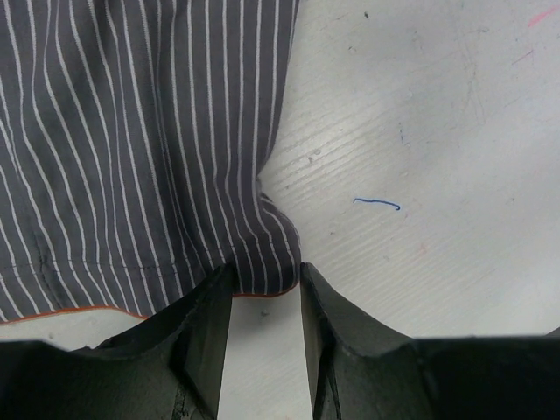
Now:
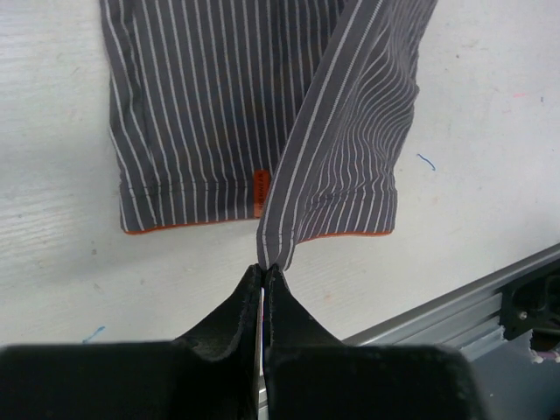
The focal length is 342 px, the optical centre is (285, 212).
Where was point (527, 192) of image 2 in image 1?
out of view
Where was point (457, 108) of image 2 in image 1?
[404, 99]
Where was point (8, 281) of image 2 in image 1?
out of view
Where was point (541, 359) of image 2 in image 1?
out of view
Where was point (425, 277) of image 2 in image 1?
hidden
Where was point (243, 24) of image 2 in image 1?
out of view
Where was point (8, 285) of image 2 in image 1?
out of view
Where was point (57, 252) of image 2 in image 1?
out of view
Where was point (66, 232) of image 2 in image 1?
out of view
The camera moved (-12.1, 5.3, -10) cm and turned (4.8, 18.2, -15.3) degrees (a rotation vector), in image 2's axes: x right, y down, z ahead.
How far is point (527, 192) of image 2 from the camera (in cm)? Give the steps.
In image 1: out of view, so can't triangulate
Estimated depth ≈ 32.9 cm
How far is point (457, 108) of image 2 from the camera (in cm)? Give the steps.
In image 1: (404, 99)
Lens distortion: small
Without the rotation = (404, 99) rotated by (-4.8, -18.2, 15.3) degrees = (310, 154)
Disparity in x = 310 − 457 = -147 px
Pixels from centre = 310 − 285 = 25 px
Depth = (focal length × move right − pixels from centre × move ahead) ÷ disparity = (342 × (-12.1) − 25 × (-10)) ÷ (-147) = (-4138.2 − (-250)) ÷ (-147) = -3888.2 ÷ (-147) = 26.5 cm
